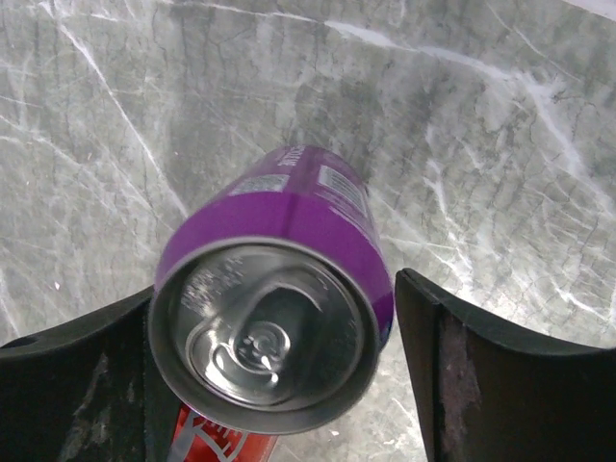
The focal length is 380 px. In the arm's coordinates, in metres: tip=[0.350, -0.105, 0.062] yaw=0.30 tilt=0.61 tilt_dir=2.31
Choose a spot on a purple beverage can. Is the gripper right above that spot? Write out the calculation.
Purple beverage can: at (270, 320)
Spot straight below the gripper: (307, 271)
Error right in the picture: about 0.009 m (as if seen from straight overhead; perspective puts the point's pixel left of the landing spot)
Error up in the picture: about 0.013 m (as if seen from straight overhead; perspective puts the point's pixel below the landing spot)
Picture right, in the arm's axes = (cos(yaw), sin(yaw)) = (cos(0.30), sin(0.30)) = (0.955, 0.296)
Picture up, in the arm's axes = (-sin(yaw), cos(yaw)) = (-0.296, 0.955)
Move = error right * picture right + error up * picture up = 0.009 * (0.955, 0.296) + 0.013 * (-0.296, 0.955) = (0.005, 0.015) m
Goal = tip + move = (0.350, -0.105) + (0.005, 0.015) = (0.355, -0.090) m
Length of the move = sqrt(0.005^2 + 0.015^2) = 0.016 m
Lined up (within 0.02 m)? 0.016 < 0.02, so yes
